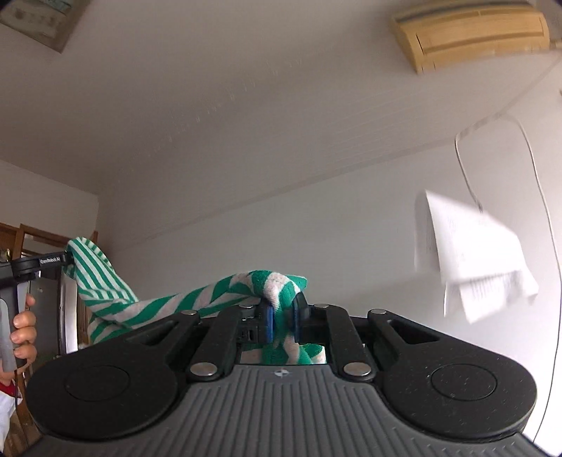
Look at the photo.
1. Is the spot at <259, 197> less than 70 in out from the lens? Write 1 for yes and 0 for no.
1
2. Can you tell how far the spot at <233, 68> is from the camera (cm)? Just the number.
115.5
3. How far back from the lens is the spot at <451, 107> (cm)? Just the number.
72.4
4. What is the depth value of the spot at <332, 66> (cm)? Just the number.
103.4
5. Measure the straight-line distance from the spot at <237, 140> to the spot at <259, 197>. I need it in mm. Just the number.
377
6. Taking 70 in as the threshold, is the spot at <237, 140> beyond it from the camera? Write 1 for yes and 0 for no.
0
